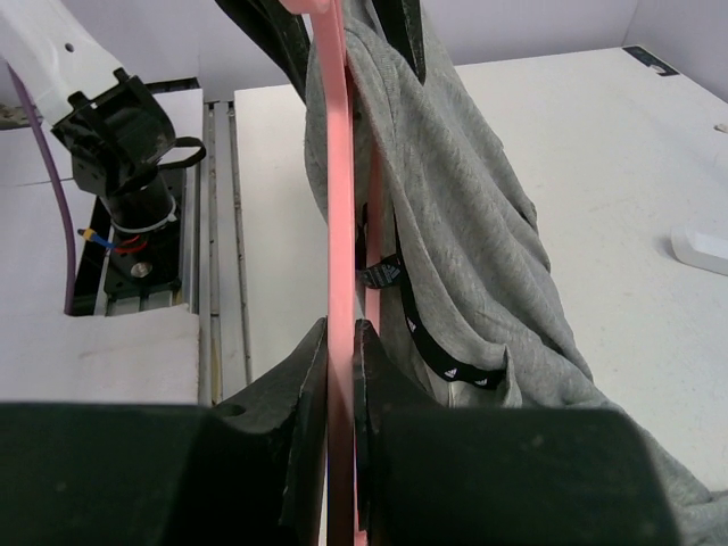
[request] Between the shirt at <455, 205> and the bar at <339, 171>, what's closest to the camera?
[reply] the bar
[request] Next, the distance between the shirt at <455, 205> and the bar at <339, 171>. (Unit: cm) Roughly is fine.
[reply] approx. 9 cm
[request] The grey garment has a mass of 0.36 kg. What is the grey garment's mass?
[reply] The grey garment's mass is 0.36 kg.
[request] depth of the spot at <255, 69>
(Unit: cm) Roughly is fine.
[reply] approx. 69 cm
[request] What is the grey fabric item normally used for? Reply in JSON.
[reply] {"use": "wearing as clothing"}
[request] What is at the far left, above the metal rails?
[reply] It is part of a white and black robot arm.
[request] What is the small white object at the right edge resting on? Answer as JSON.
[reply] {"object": "small white object", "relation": "on", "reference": "white table"}
